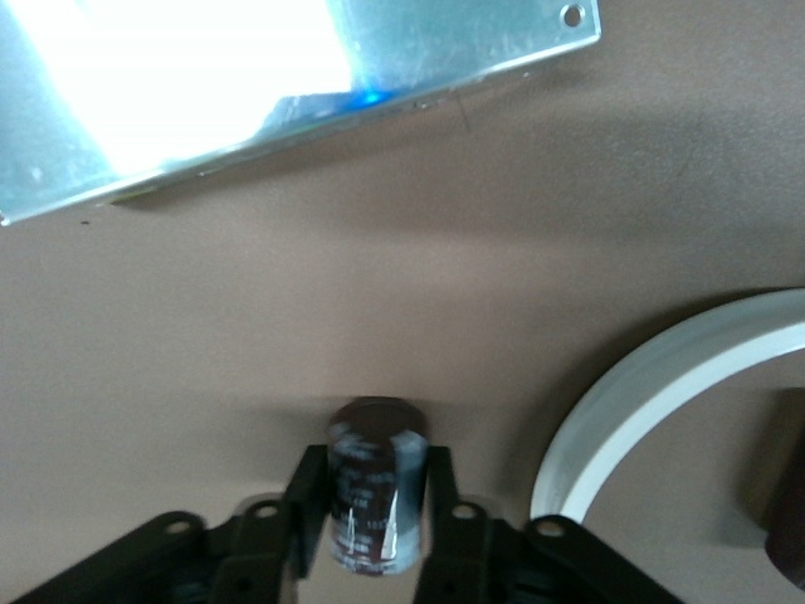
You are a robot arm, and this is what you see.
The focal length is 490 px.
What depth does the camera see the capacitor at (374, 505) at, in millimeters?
136mm, roughly.
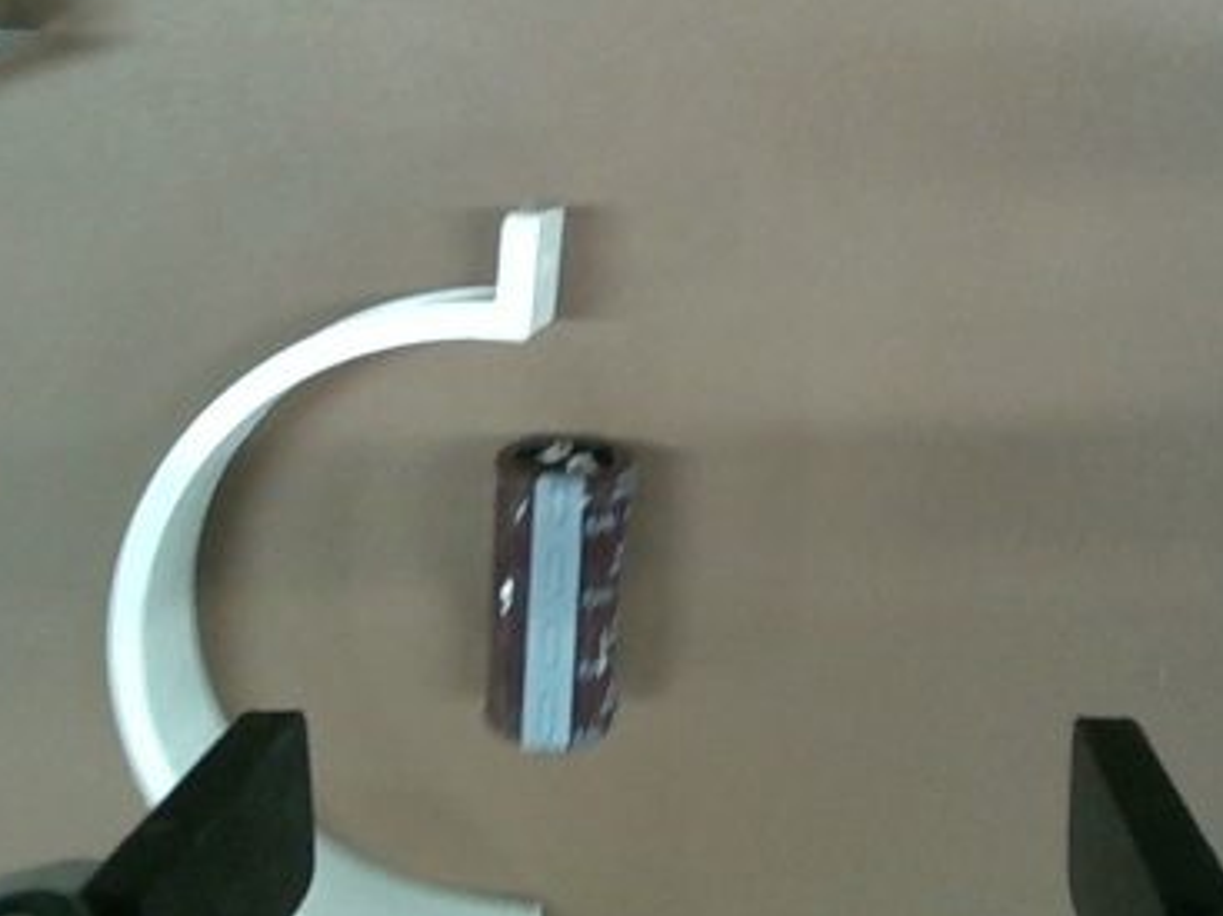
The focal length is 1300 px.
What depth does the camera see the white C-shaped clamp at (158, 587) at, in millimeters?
279mm, roughly.
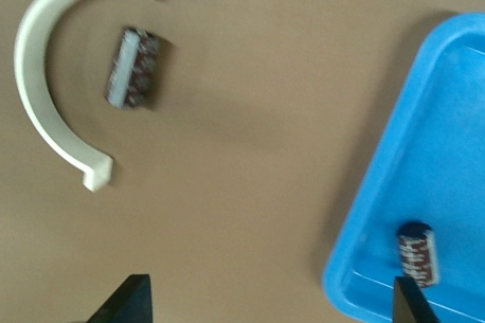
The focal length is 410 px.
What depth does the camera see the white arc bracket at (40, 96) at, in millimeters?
356mm, roughly.
